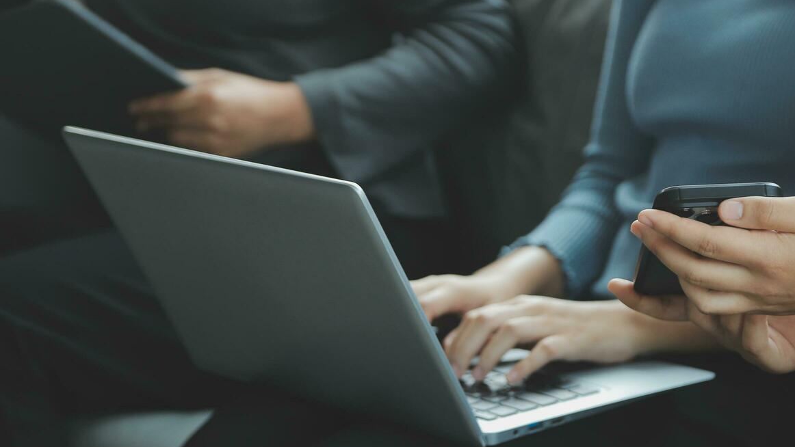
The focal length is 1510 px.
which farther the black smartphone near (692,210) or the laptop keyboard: The laptop keyboard.
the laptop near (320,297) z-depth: 102.6 cm.
